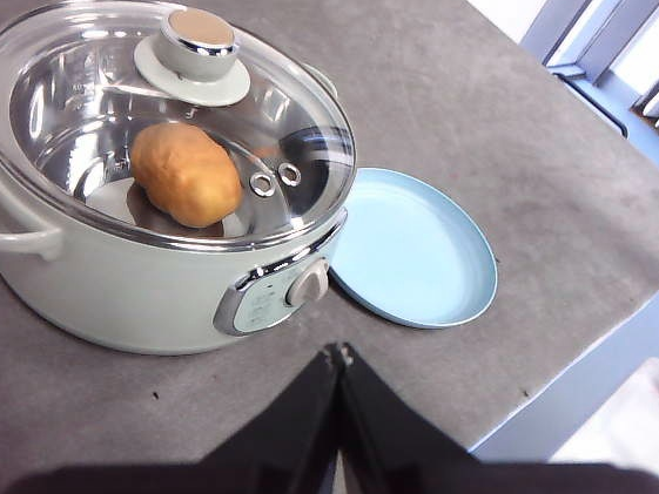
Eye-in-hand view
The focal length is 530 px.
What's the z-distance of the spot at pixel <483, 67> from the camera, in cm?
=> 91.7
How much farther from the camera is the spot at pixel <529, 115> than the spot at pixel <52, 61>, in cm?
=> 49.3
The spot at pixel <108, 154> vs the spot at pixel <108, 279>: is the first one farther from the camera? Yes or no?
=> Yes
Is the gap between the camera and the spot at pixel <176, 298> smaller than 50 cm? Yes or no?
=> Yes
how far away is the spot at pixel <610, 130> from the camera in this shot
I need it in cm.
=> 92.8
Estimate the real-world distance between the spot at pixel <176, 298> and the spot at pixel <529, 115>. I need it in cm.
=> 72.4
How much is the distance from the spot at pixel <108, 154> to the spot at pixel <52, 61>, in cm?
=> 8.6
